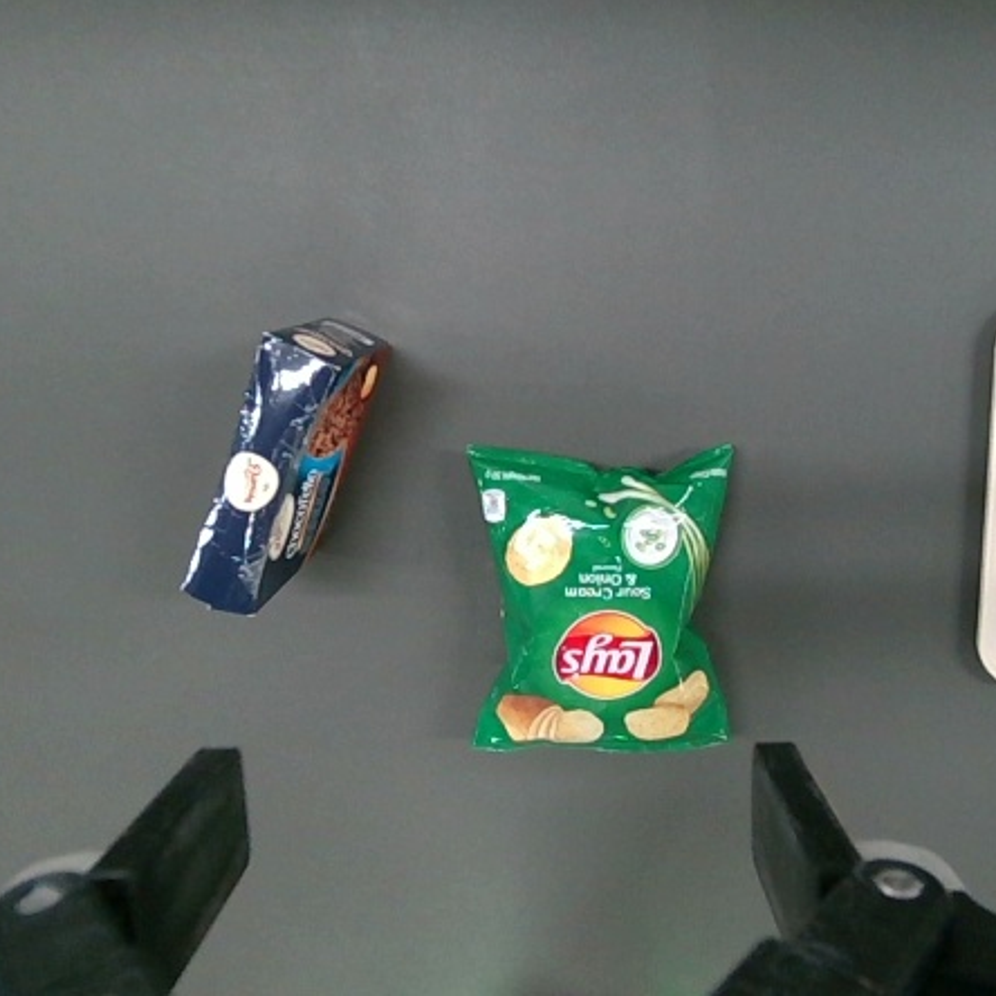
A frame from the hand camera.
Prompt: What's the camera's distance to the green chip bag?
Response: Around 20.3 in.

